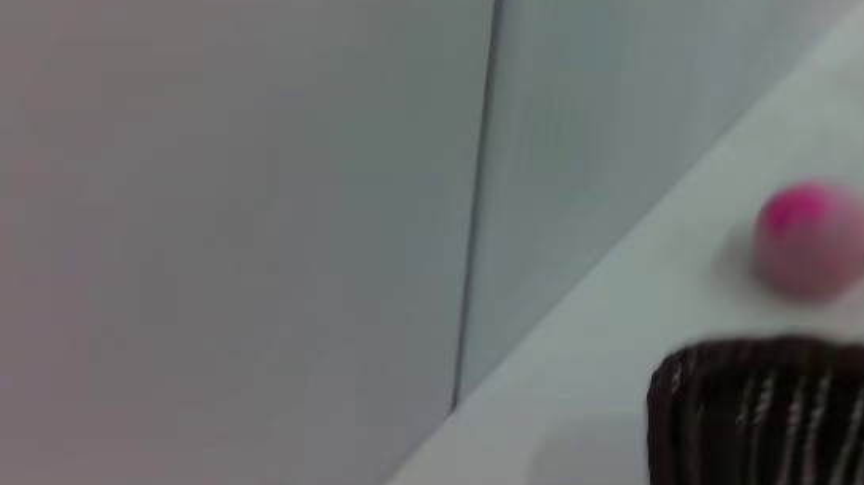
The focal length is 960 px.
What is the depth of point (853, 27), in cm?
79.9
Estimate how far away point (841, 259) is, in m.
0.508
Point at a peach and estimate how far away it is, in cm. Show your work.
Location: (817, 236)
Opposite edges: (788, 295), (843, 186)
Apparent size = √((843 - 788)² + (295 - 186)²) = 122 px
Actual size ≈ 6.6 cm
Distance = focal length × actual size / apparent size = 960 × 6.6 / 122 = 51.9 cm
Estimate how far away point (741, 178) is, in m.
0.618
